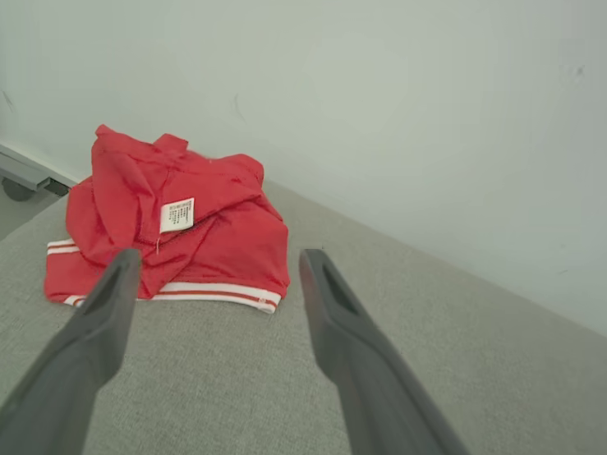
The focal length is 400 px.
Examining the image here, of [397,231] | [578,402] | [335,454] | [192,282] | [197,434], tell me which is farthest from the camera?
[397,231]

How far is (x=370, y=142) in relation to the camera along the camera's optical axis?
60.6 cm

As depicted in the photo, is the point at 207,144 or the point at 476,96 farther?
the point at 207,144

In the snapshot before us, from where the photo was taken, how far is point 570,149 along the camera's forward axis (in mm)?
573

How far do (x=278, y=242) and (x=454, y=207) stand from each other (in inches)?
15.68

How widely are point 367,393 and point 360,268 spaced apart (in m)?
0.352

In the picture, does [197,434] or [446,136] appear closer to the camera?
[197,434]

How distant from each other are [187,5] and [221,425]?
21.35 inches

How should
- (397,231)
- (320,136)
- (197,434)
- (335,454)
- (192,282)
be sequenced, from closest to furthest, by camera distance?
1. (197,434)
2. (335,454)
3. (192,282)
4. (320,136)
5. (397,231)

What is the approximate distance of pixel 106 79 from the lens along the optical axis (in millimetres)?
615

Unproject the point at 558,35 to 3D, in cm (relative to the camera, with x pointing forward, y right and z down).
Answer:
(51.2, 28.9, -22.1)

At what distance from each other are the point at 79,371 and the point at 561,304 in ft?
2.519

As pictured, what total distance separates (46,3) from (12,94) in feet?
0.667

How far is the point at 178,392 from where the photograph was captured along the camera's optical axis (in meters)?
0.250

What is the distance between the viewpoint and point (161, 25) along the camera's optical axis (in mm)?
558

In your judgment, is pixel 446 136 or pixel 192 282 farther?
pixel 446 136

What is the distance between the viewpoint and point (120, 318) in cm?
8.0

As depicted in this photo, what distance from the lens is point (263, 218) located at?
12.58 inches

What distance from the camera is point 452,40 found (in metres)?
0.527

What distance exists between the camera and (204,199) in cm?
30.7

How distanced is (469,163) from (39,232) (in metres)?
0.544

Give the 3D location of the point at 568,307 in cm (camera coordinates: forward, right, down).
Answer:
(70.1, 39.9, 12.2)

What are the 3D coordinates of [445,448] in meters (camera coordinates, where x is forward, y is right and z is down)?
(0.061, 0.019, 0.031)
